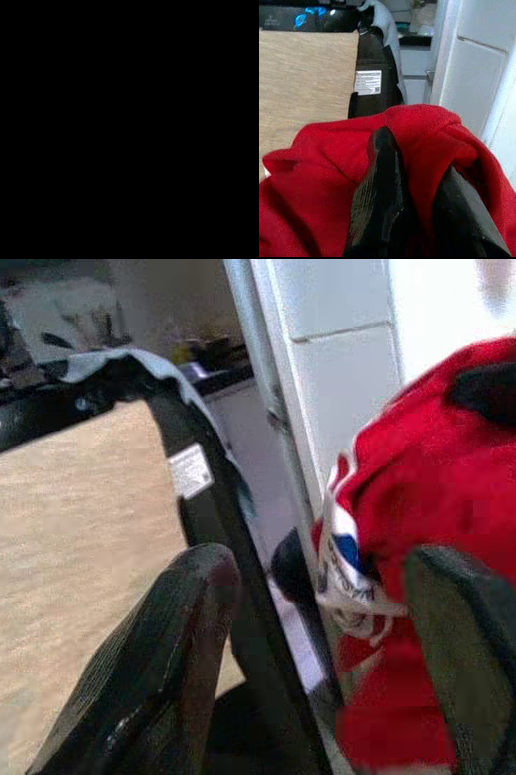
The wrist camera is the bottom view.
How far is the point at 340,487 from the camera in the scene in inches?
7.79

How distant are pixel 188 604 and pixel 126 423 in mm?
347

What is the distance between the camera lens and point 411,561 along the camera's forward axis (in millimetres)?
99

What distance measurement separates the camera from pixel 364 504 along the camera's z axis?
0.196 m

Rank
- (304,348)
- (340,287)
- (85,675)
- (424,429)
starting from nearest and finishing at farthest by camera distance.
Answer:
(85,675) < (424,429) < (340,287) < (304,348)

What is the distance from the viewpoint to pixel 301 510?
527mm

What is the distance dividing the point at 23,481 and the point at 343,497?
257 millimetres

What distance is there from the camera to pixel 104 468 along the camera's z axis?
376 millimetres

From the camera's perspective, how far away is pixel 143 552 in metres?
0.398

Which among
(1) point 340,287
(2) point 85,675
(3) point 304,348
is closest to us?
(2) point 85,675

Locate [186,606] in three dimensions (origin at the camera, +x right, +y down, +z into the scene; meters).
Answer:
(-0.011, 0.015, 0.071)

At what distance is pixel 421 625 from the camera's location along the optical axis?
95 millimetres

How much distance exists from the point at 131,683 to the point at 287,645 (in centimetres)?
54.8

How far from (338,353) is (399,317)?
2.58 inches

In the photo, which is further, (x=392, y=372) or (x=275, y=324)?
(x=275, y=324)

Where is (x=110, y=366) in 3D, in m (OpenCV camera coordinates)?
(-0.163, -0.165, 0.490)

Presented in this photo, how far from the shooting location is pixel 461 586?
2.90 inches

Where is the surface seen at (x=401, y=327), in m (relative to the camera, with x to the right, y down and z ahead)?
(0.117, -0.154, 0.343)

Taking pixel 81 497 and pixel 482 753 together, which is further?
pixel 81 497

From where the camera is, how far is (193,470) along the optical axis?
1.452 ft

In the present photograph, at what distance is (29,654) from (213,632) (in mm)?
321

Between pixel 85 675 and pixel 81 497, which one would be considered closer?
pixel 85 675

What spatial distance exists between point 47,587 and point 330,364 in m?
0.310
